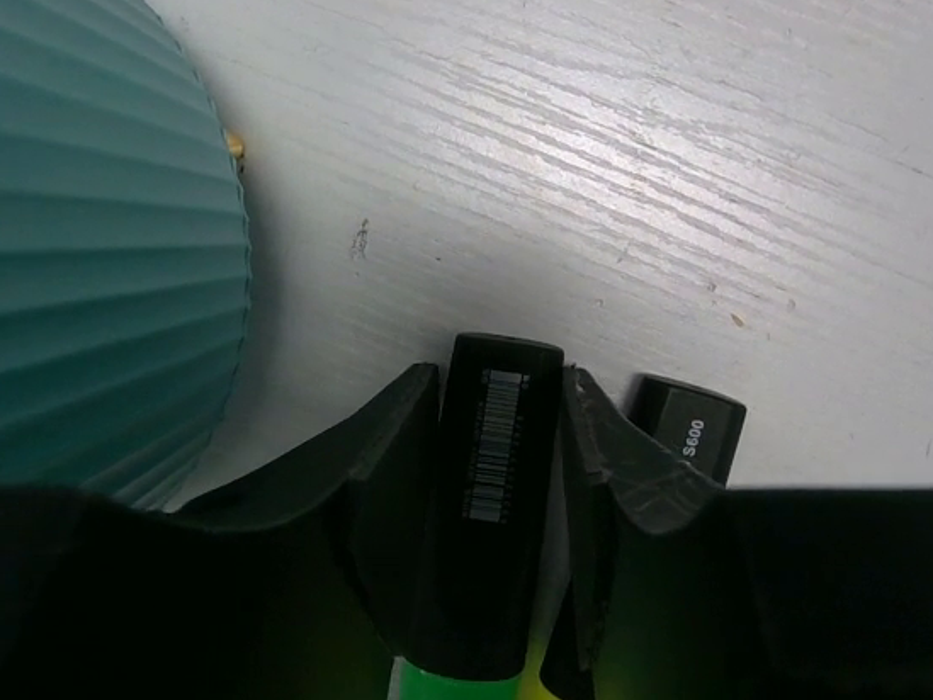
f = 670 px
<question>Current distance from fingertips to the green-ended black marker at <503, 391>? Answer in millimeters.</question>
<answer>13</answer>
